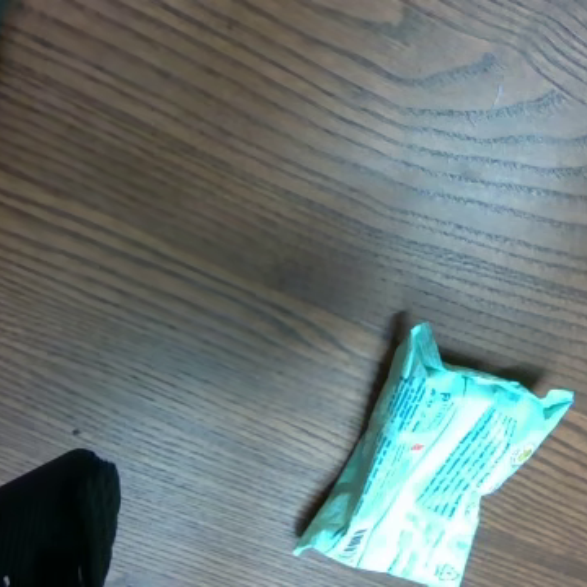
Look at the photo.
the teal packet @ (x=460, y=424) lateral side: Right.
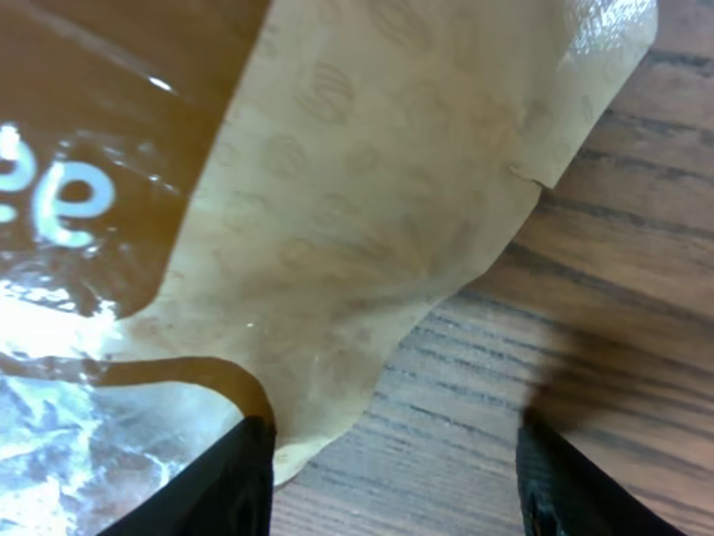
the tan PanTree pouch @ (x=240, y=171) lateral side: Left.
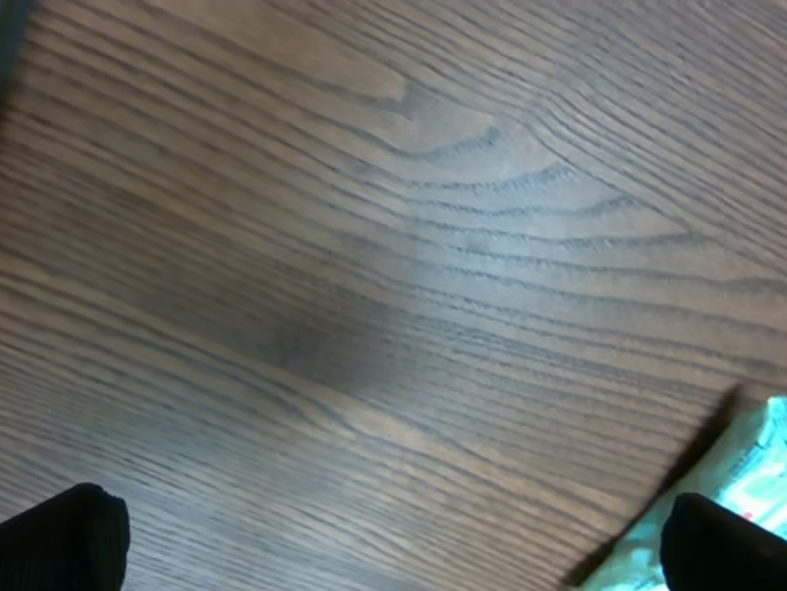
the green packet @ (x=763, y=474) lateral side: Right.
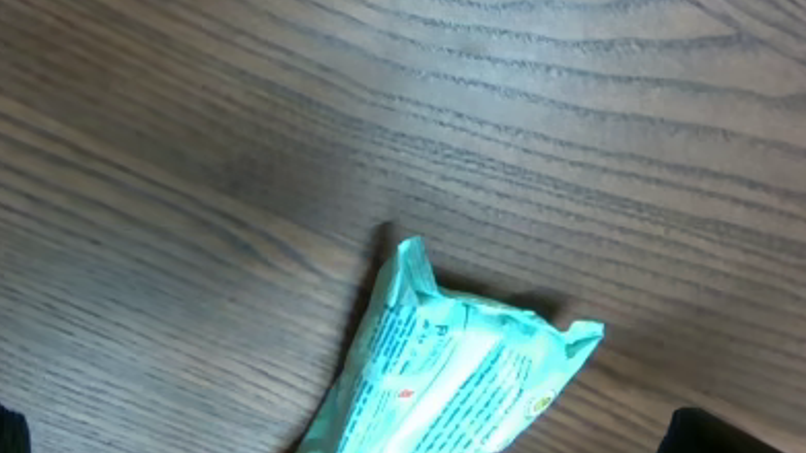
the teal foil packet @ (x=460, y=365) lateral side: Right.
